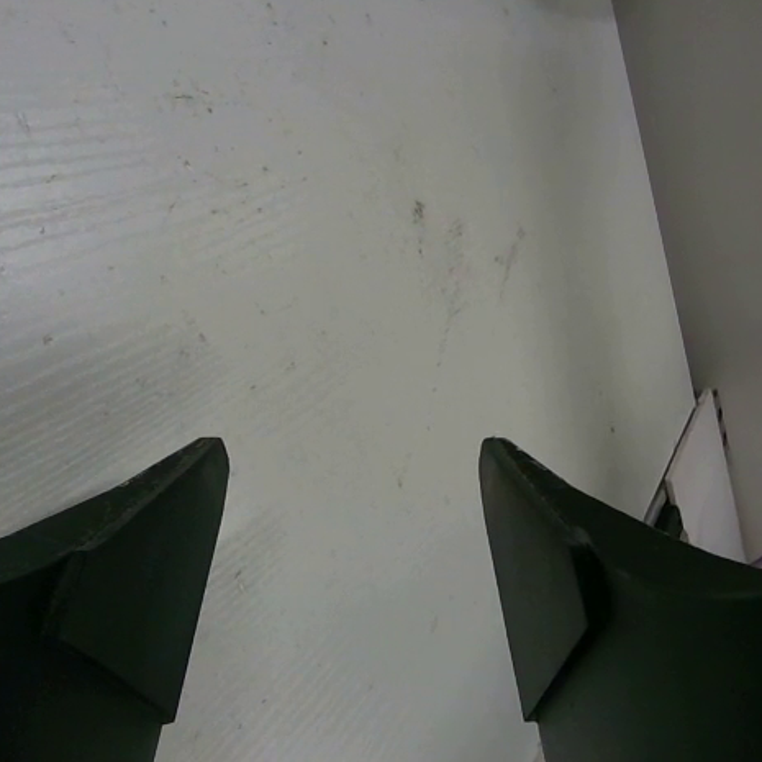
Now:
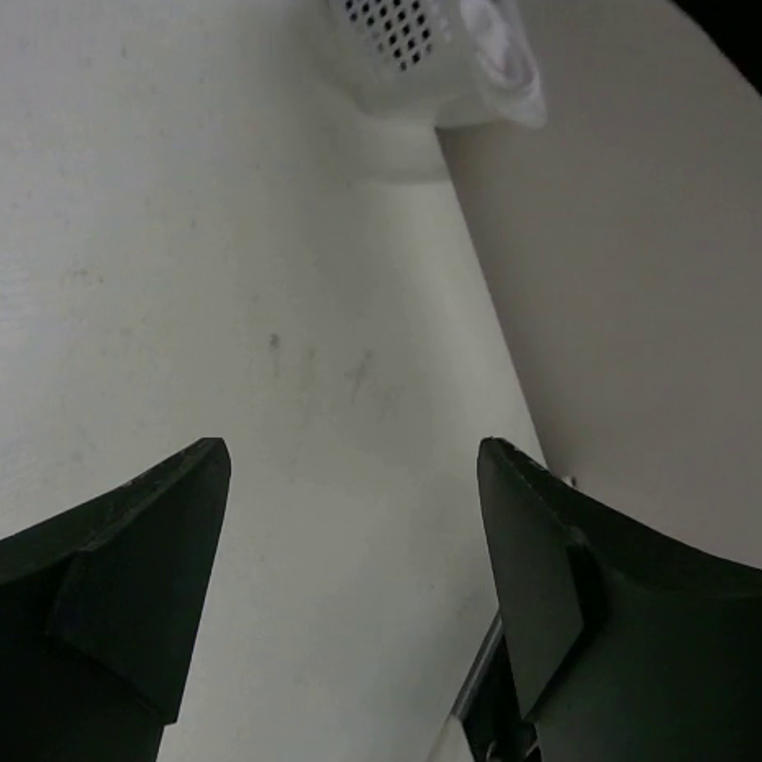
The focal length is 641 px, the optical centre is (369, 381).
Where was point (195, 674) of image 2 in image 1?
[323, 624]
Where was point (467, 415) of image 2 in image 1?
[618, 313]
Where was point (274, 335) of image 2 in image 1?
[418, 201]
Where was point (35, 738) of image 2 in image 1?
on the gripper
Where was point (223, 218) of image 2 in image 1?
[361, 39]
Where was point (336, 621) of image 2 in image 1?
[476, 556]
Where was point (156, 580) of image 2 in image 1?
on the gripper
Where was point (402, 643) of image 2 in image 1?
hidden
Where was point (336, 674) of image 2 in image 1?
[474, 616]
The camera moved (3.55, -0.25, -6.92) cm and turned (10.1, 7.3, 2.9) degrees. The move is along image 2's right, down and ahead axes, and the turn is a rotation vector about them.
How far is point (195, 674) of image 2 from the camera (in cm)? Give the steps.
Same point in image 1: (323, 624)
Lens distortion: small
Corrected for the turn = (323, 624) rotated by (-10.1, -7.3, -2.9) degrees = (248, 774)
Shift in y = 774 − 674 = 100 px
Pixels from centre = 774 − 381 = 393 px
Depth = (focal length × move down − pixels from centre × move ahead) ÷ shift = (641 × (-0.25) − 393 × (-6.92)) ÷ 100 = (-160.25 − (-2719.56)) ÷ 100 = 2559.31 ÷ 100 = 25.6 cm
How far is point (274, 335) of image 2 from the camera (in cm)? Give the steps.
Same point in image 1: (418, 201)
Lens distortion: small
Corrected for the turn = (418, 201) rotated by (-10.1, -7.3, -2.9) degrees = (330, 318)
Shift in x = 330 − 274 = 56 px
Pixels from centre = 330 − 369 = -39 px
Depth = (focal length × move right − pixels from centre × move ahead) ÷ shift = (641 × 3.55 − (-39) × (-6.92)) ÷ 56 = (2275.55 − 269.88) ÷ 56 = 2005.67 ÷ 56 = 35.8 cm
